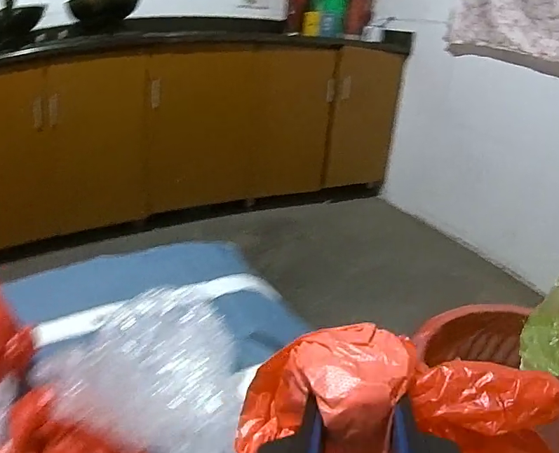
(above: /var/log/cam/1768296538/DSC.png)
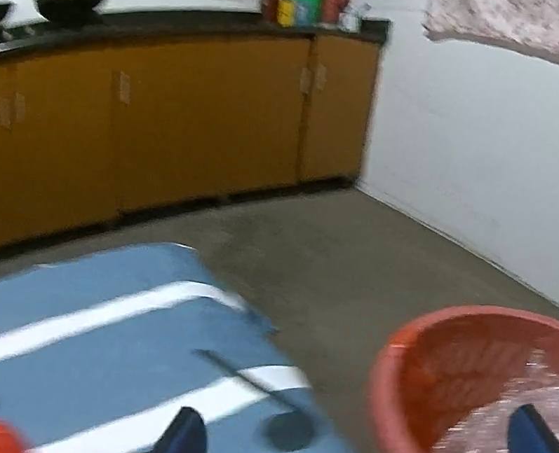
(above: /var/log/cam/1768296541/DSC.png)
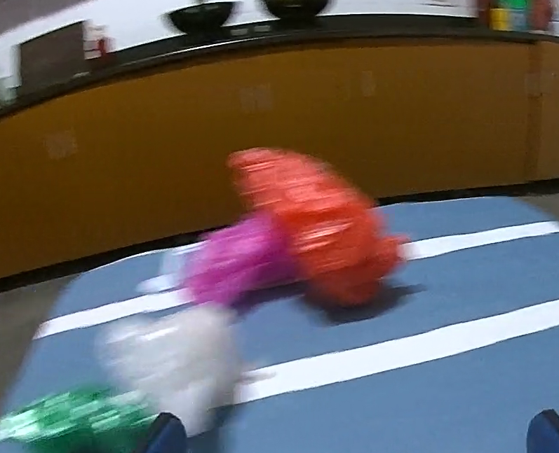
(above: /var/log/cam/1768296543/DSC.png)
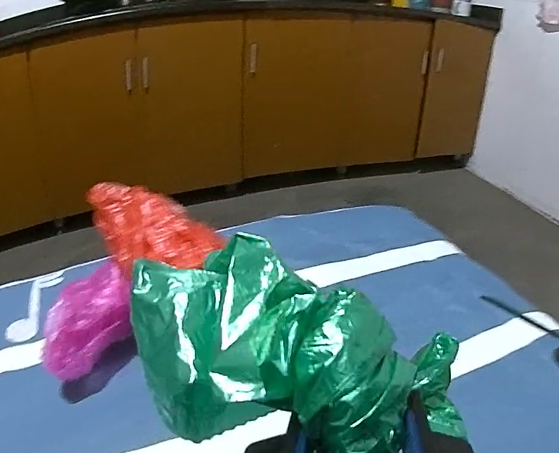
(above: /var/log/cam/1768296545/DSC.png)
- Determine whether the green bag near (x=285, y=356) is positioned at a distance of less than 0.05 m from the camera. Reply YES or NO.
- NO
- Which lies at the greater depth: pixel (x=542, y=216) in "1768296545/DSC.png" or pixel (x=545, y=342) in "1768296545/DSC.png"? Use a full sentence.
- Between pixel (x=542, y=216) in "1768296545/DSC.png" and pixel (x=545, y=342) in "1768296545/DSC.png", the object deeper in the scene is pixel (x=542, y=216) in "1768296545/DSC.png".
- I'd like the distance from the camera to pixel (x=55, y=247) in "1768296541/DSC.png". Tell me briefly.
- From the lens, pixel (x=55, y=247) in "1768296541/DSC.png" is about 1.48 m away.
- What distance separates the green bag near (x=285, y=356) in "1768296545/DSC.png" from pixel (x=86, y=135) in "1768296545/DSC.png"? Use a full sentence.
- From the green bag near (x=285, y=356) in "1768296545/DSC.png" to pixel (x=86, y=135) in "1768296545/DSC.png" it is 1.50 m.
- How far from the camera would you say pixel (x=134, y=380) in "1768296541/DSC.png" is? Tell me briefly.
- Pixel (x=134, y=380) in "1768296541/DSC.png" sits 0.27 m from the camera.
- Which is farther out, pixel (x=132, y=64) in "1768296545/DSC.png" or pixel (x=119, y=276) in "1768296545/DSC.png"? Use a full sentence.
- Between pixel (x=132, y=64) in "1768296545/DSC.png" and pixel (x=119, y=276) in "1768296545/DSC.png", the greater distance from the camera belongs to pixel (x=132, y=64) in "1768296545/DSC.png".
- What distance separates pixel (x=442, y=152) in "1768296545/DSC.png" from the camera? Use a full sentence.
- Looking through the camera, pixel (x=442, y=152) in "1768296545/DSC.png" is about 1.94 m away.
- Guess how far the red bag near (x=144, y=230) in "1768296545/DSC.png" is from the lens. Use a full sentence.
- The camera's distance to the red bag near (x=144, y=230) in "1768296545/DSC.png" comes out to 0.26 m.
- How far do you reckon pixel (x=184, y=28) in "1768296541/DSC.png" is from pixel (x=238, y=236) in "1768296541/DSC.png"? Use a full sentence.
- The distance separating pixel (x=184, y=28) in "1768296541/DSC.png" and pixel (x=238, y=236) in "1768296541/DSC.png" is roughly 0.80 m.
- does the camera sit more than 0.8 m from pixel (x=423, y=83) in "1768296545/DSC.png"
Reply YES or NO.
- YES
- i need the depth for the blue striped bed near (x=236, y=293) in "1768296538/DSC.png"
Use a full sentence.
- The distance between the lens and the blue striped bed near (x=236, y=293) in "1768296538/DSC.png" is 0.42 m.
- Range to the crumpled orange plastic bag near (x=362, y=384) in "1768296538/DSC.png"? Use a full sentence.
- As far as I can tell, the crumpled orange plastic bag near (x=362, y=384) in "1768296538/DSC.png" is 0.11 m from the camera.
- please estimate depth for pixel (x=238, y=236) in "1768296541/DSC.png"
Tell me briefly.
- The scene depth at pixel (x=238, y=236) in "1768296541/DSC.png" is 1.61 m.
